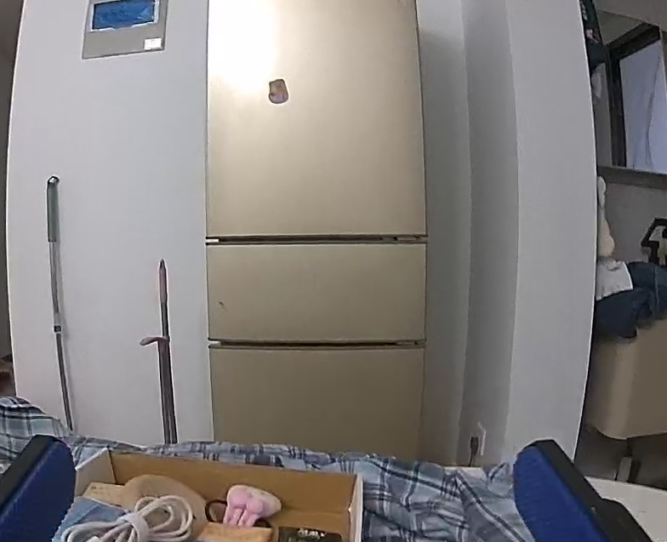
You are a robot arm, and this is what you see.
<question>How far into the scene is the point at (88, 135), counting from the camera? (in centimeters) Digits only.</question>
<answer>171.3</answer>
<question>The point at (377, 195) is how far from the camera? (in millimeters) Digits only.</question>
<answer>1223</answer>
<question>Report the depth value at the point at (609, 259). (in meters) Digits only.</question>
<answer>1.343</answer>
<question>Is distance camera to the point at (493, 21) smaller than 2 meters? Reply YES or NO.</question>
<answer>YES</answer>
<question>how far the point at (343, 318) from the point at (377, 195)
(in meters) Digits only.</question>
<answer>0.302</answer>
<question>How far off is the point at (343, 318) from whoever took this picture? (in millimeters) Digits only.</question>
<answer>1242</answer>
